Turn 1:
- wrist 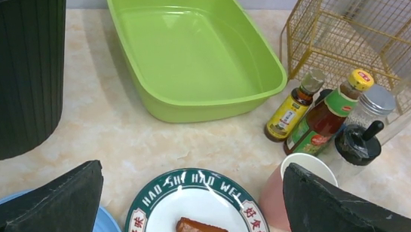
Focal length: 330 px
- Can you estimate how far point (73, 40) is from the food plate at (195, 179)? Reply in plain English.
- About 363 mm.
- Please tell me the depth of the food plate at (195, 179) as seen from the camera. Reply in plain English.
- Roughly 481 mm from the viewpoint.
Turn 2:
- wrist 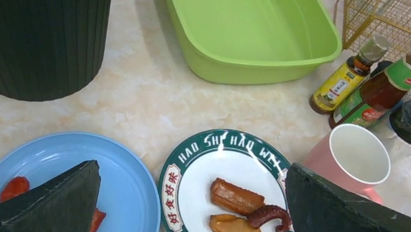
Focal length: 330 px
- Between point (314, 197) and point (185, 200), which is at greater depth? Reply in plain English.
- Point (185, 200) is the farther one.
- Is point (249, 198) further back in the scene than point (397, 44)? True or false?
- false
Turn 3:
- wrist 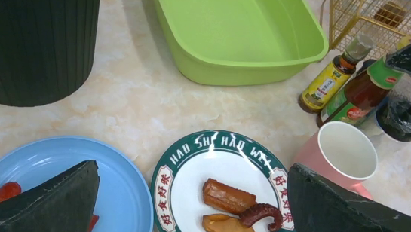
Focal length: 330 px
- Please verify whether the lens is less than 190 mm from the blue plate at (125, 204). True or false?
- false
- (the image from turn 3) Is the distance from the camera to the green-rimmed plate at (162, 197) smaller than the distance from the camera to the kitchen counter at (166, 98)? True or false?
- true
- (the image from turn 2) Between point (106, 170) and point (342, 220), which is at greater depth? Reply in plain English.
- Point (106, 170), by depth.
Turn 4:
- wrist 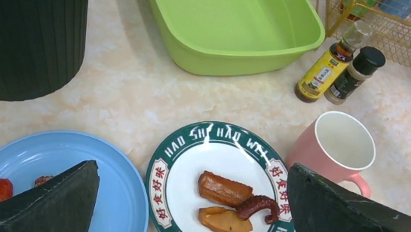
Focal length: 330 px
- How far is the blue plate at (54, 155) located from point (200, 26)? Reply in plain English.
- Roughly 344 mm.
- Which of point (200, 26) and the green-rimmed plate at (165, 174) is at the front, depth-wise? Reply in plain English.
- That would be the green-rimmed plate at (165, 174).
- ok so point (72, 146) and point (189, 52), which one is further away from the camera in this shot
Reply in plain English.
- Looks like point (189, 52).
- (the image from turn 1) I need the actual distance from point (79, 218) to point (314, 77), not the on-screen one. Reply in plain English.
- I'd say 441 mm.
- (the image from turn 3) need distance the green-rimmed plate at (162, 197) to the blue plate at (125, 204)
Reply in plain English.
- About 47 mm apart.
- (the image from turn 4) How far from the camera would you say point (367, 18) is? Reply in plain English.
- 668 mm.
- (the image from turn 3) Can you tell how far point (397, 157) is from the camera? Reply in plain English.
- Approximately 571 mm.
